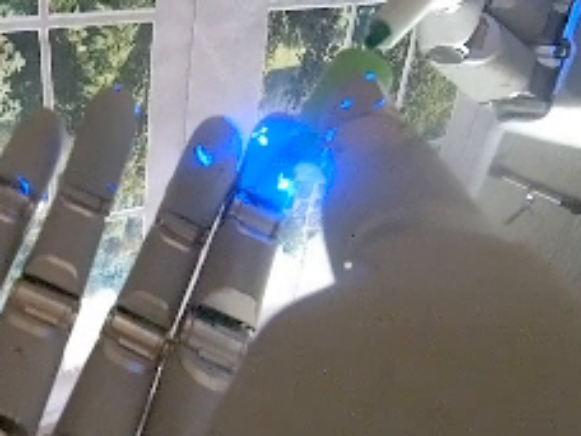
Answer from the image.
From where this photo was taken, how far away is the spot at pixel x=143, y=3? Looking through the camera, the spot at pixel x=143, y=3 is about 583 mm away.
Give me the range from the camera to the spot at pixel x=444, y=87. In this image, the depth of the spot at pixel x=444, y=87 is roughly 998 mm.
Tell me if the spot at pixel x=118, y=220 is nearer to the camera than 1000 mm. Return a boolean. true
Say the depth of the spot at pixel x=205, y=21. The camera is separated from the spot at pixel x=205, y=21 by 642 mm.
